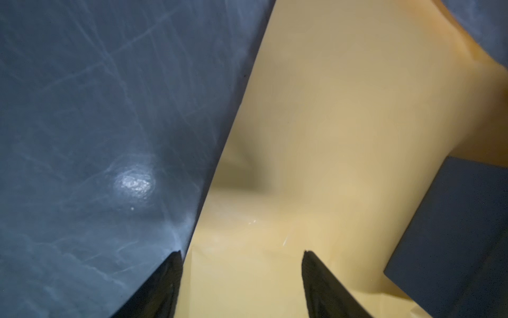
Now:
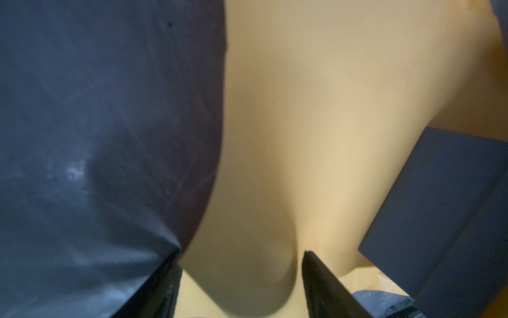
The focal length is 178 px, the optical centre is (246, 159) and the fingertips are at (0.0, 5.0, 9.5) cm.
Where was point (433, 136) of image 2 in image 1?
[455, 164]
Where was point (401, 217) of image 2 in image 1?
[424, 239]
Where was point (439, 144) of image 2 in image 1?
[462, 172]
